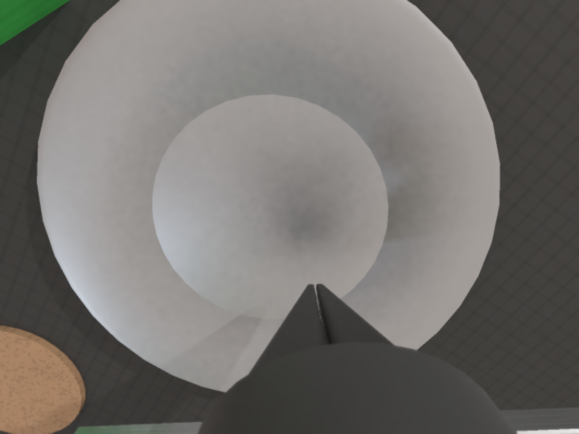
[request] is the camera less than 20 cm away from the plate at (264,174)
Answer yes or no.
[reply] yes
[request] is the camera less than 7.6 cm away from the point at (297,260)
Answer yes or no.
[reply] no
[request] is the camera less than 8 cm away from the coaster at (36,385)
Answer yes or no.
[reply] no
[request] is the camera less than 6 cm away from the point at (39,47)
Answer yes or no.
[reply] no
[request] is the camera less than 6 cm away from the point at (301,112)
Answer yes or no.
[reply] no
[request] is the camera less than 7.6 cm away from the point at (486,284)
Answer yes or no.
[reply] no
